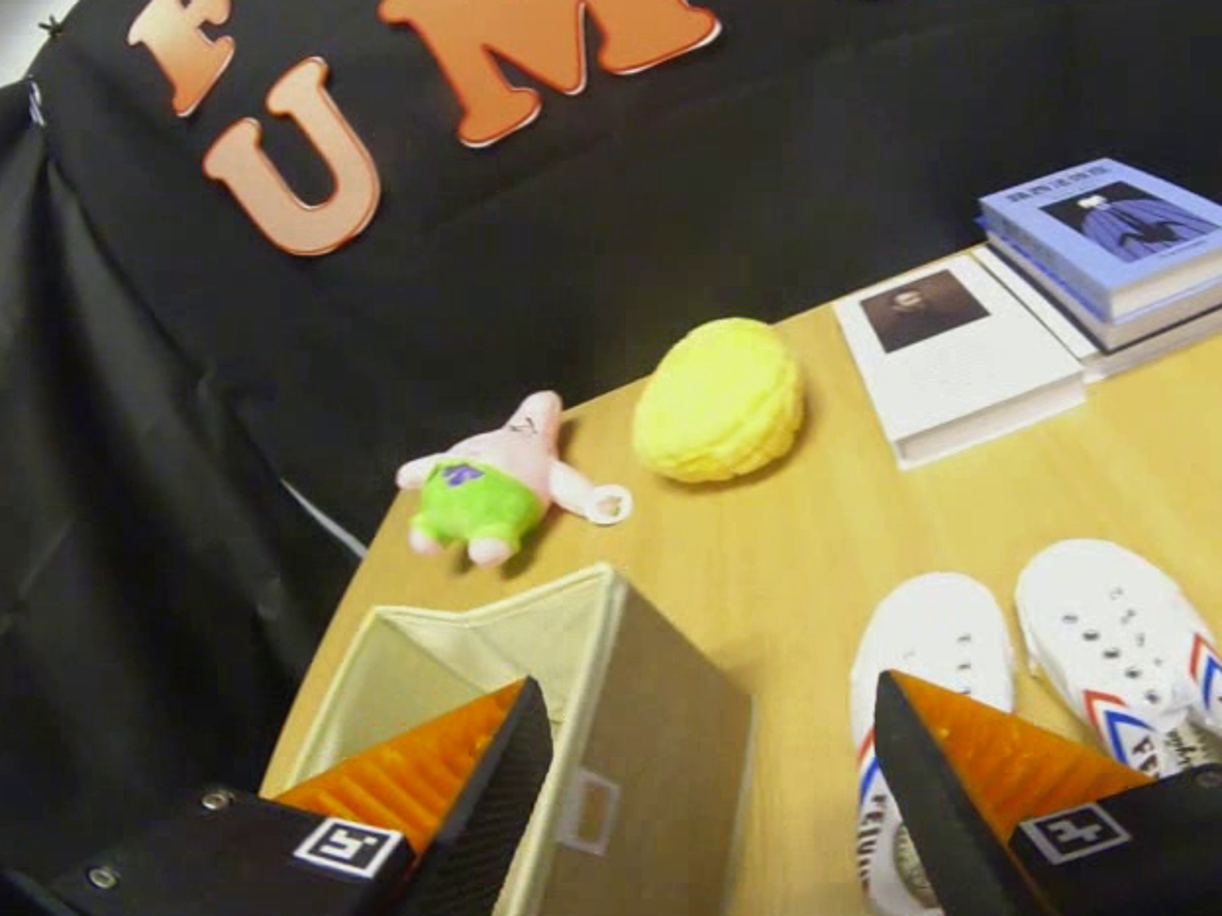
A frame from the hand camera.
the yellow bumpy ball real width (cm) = 13.1
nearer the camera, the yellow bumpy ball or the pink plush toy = yellow bumpy ball
